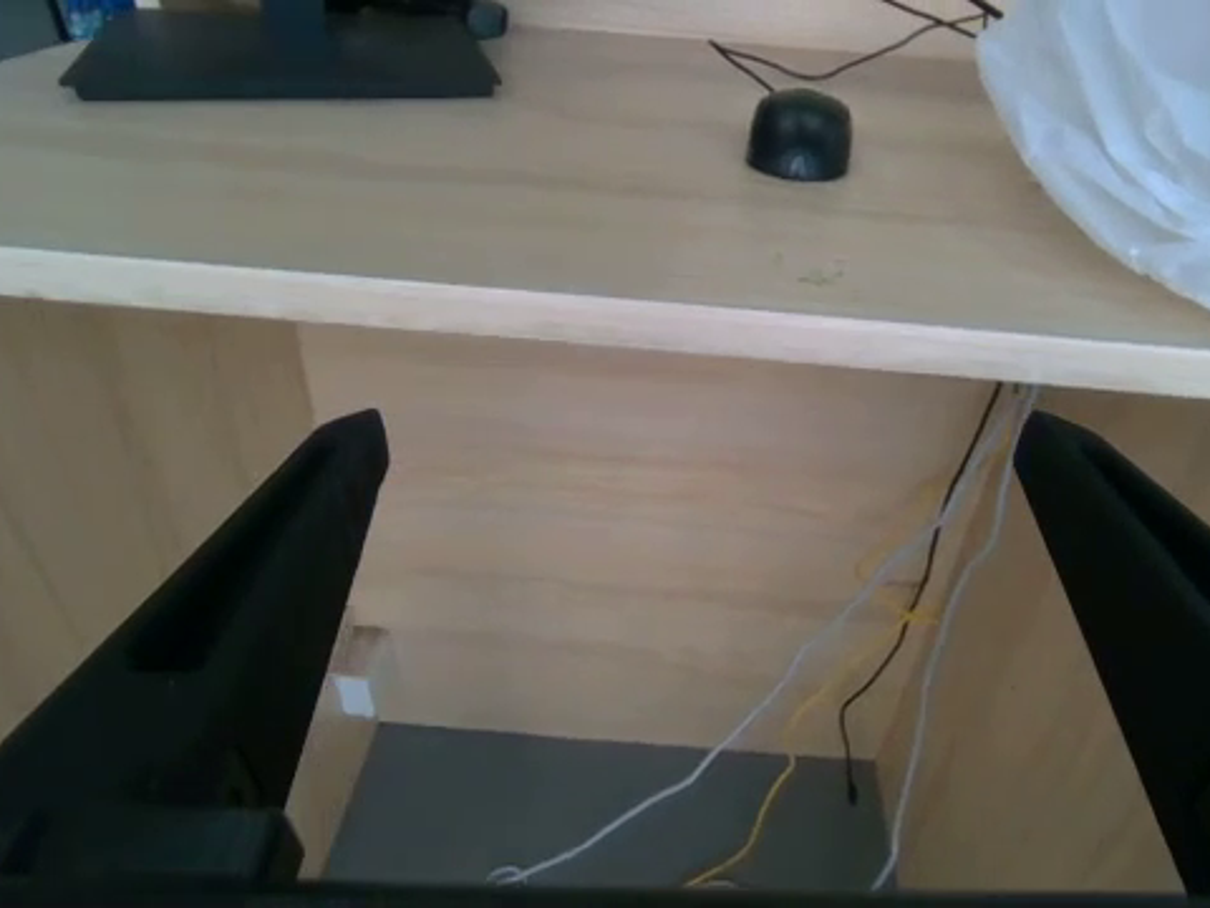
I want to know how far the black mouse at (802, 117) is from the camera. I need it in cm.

37.7 cm

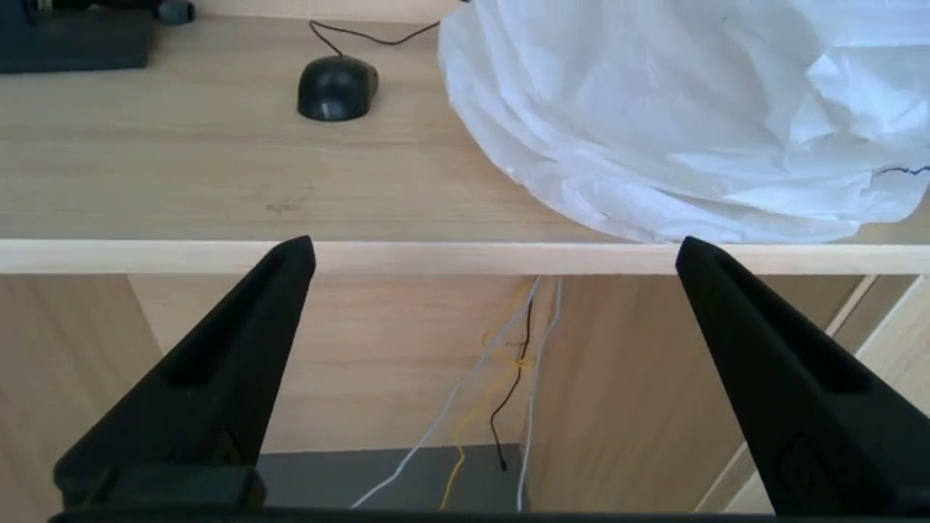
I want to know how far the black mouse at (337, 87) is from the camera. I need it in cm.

32.0 cm

